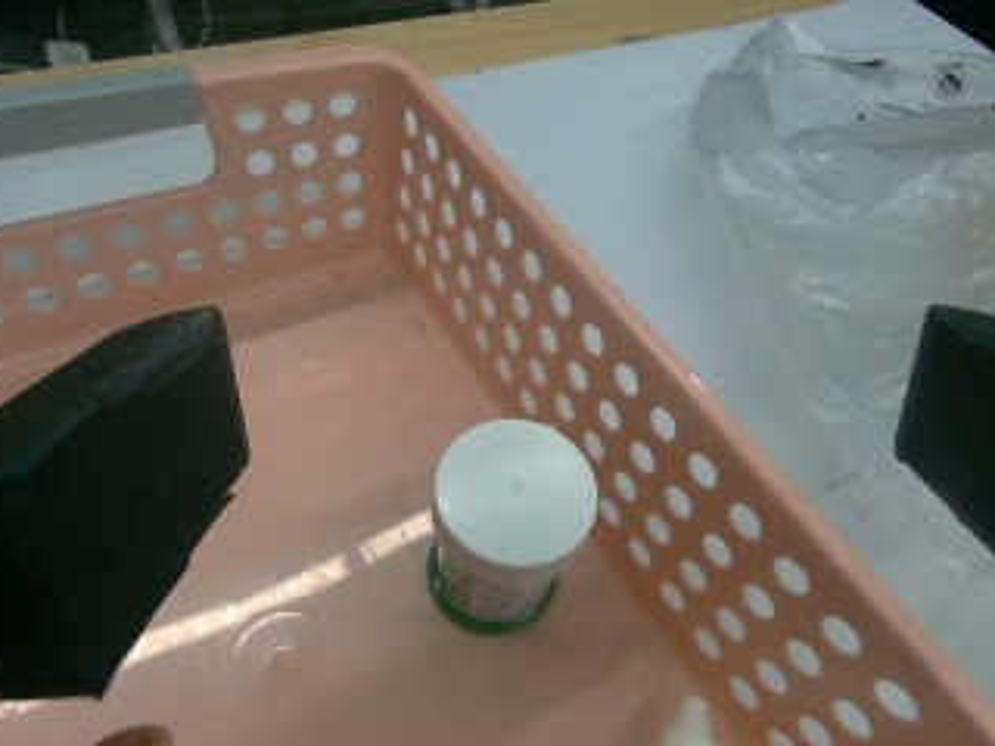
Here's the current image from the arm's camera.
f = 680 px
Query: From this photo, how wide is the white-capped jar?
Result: 3.6 cm
